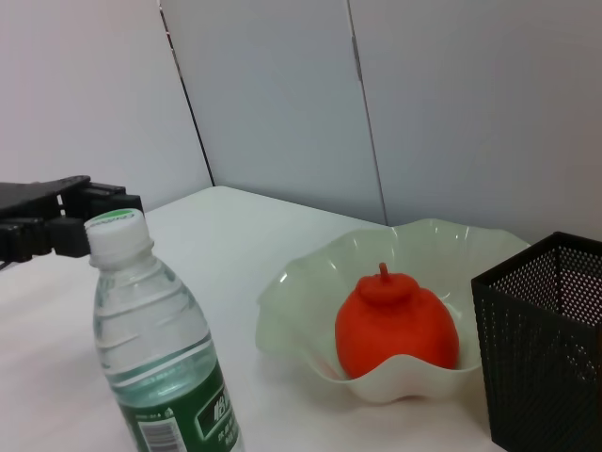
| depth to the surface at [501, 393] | 31.5 cm. |
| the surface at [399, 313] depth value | 38.6 cm. |
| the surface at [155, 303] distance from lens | 29.8 cm. |
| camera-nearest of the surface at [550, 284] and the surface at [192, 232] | The surface at [550, 284]. |
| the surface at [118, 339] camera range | 29.0 cm. |
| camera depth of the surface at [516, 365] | 29.6 cm. |
